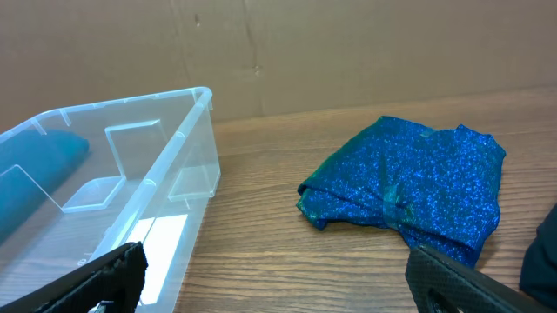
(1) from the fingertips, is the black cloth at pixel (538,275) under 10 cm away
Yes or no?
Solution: no
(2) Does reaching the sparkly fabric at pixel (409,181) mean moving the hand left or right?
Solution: Hmm, right.
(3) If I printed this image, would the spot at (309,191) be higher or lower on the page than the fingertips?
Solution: The spot at (309,191) is higher in the image.
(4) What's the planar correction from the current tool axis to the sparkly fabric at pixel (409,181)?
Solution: Move 15.0 cm to the right and 8.8 cm down.
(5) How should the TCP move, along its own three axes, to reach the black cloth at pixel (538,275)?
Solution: In the end effector's own frame, reaching the black cloth at pixel (538,275) takes a move of 21.3 cm to the right, 11.3 cm down and 9.7 cm forward.
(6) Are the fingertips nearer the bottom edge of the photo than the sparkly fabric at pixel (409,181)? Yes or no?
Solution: Yes.
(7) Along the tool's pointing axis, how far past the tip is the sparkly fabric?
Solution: I'd say 20.7 cm.
